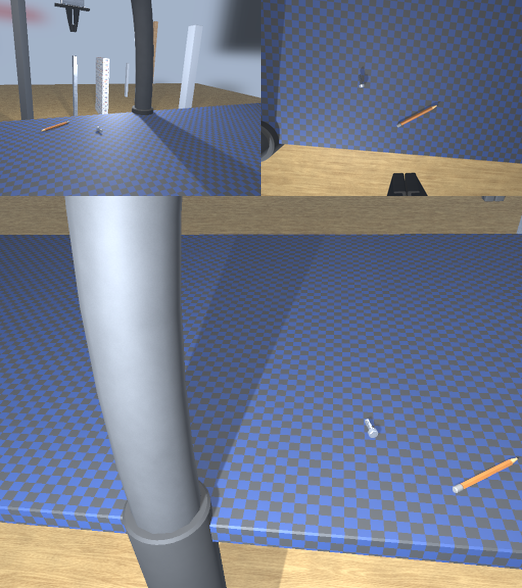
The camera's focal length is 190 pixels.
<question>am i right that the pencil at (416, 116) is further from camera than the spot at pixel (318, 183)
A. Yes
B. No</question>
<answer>B.</answer>
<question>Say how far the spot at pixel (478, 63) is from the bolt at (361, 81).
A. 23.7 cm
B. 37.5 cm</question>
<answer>A.</answer>
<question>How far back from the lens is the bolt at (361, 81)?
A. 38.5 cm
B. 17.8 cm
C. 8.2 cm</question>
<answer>A.</answer>
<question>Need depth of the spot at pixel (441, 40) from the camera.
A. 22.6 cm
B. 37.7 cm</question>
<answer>B.</answer>
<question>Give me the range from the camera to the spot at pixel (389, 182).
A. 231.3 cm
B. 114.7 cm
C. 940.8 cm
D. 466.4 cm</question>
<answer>B.</answer>
